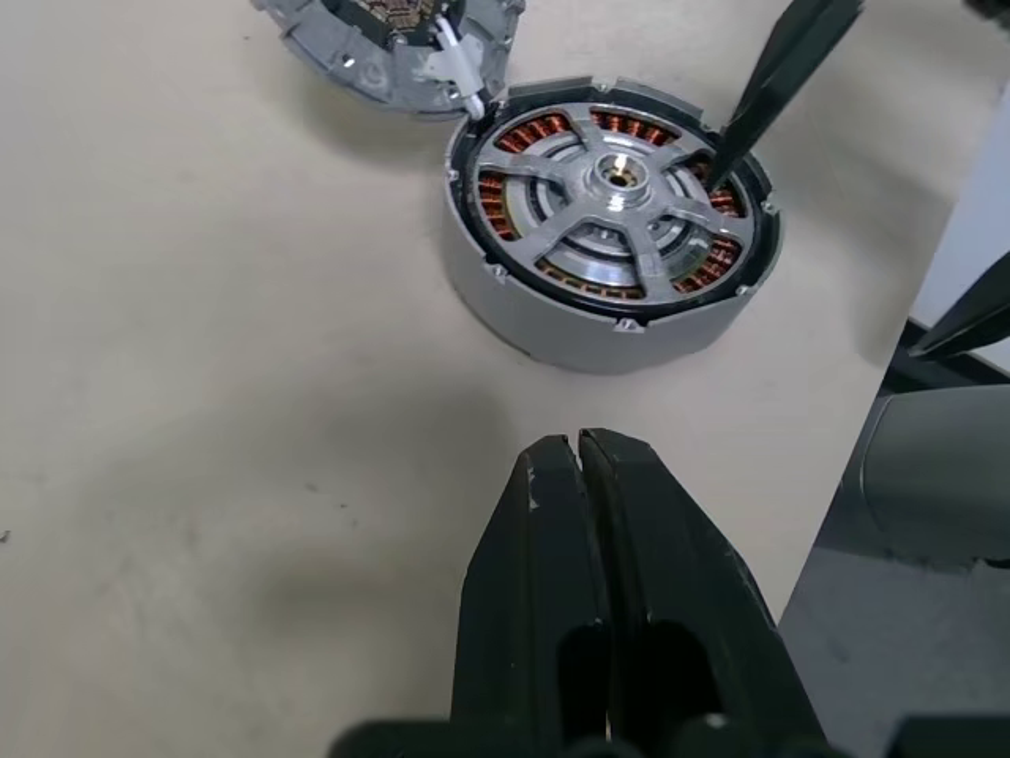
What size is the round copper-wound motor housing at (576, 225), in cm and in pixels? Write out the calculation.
Actual span ≈ 8.9 cm
Endpoints: (450, 224), (780, 229)
Span in the image = √((780 - 450)² + (229 - 224)²) = 330 px
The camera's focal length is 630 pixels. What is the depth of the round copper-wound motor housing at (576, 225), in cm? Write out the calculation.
Distance = focal length · actual span / span in the image = 630 · 8.9 / 330 = 17.0 cm
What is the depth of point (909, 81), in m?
0.252
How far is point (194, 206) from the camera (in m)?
0.170
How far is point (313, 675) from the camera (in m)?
0.124
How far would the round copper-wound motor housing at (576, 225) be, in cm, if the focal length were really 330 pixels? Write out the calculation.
Distance = focal length · actual span / span in the image = 330 · 8.9 / 330 = 8.9 cm
